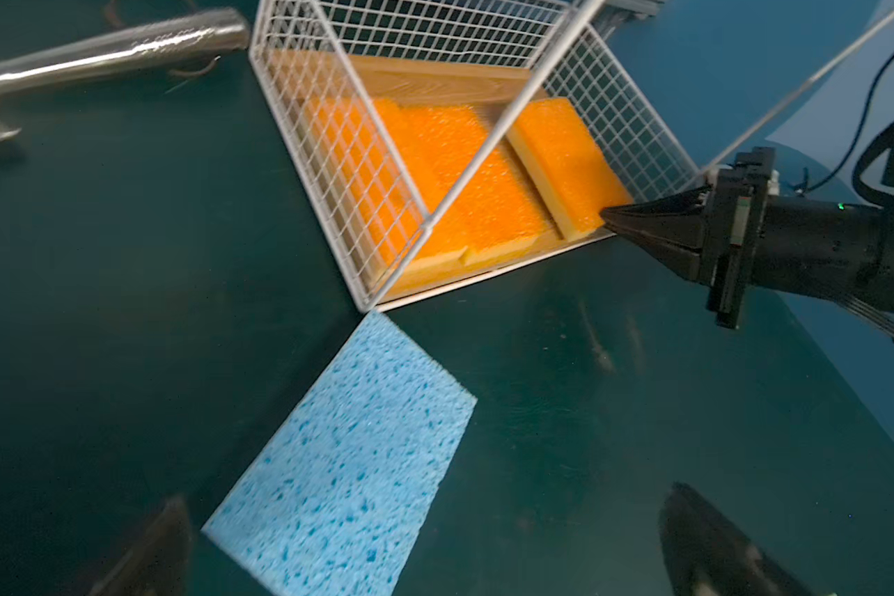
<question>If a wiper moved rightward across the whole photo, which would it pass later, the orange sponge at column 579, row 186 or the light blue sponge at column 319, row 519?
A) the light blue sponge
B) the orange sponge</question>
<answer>B) the orange sponge</answer>
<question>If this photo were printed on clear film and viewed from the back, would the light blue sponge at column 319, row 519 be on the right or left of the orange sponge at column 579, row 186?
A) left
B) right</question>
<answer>B) right</answer>
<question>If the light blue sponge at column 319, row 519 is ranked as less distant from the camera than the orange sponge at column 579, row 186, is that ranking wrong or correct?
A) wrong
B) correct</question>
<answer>B) correct</answer>
